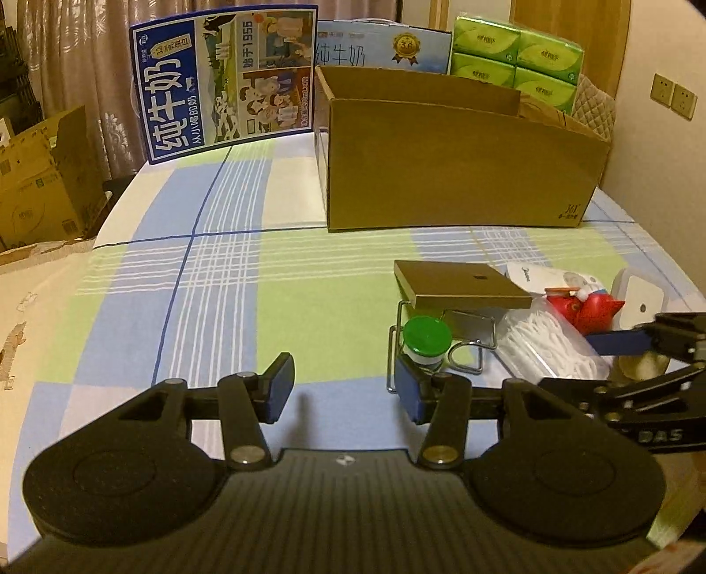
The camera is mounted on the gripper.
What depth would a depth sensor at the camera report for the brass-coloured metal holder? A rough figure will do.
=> Maybe 0.22 m.
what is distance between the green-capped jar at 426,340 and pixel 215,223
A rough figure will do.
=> Around 0.24 m.
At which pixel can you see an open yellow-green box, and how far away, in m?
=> I don't see an open yellow-green box.
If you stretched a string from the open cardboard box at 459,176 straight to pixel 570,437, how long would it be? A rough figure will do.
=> Around 0.27 m.
